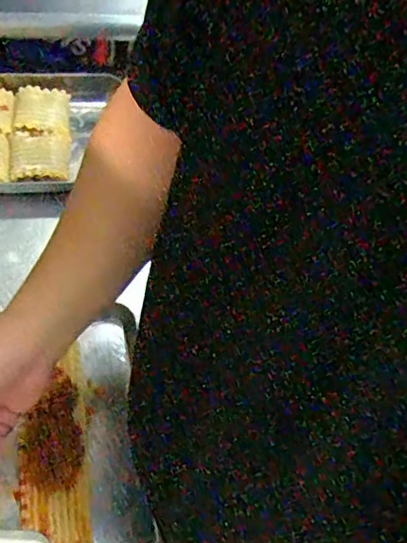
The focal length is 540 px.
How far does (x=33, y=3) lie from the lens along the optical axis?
796 mm

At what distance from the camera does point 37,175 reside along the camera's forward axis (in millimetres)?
716

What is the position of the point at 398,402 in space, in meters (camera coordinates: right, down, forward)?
(0.137, 0.095, 0.412)

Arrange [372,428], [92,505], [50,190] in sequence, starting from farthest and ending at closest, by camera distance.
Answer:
[50,190]
[92,505]
[372,428]

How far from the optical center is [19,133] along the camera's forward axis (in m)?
0.741

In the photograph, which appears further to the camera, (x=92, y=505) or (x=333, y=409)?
(x=92, y=505)

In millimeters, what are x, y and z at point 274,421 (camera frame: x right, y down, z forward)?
(53, 117, 431)

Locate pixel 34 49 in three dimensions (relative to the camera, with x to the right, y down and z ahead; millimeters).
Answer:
(-239, -310, 753)

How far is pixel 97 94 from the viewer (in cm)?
82.6

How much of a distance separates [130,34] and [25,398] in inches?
22.23

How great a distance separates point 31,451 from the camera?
58.9 cm

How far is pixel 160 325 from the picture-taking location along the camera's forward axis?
1.475 ft

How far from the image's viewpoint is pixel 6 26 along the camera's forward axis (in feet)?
2.390

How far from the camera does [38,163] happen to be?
724mm

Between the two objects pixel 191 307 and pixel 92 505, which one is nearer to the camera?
pixel 191 307

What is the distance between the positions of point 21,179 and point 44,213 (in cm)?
5.5

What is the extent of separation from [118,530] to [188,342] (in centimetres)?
25.7

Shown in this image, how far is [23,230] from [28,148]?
11.4cm

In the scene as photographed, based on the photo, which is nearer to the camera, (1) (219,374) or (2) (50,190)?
(1) (219,374)

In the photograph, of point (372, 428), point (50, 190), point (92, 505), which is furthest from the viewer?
point (50, 190)

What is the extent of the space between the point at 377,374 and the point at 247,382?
95 mm

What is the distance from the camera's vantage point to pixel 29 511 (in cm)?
56.7
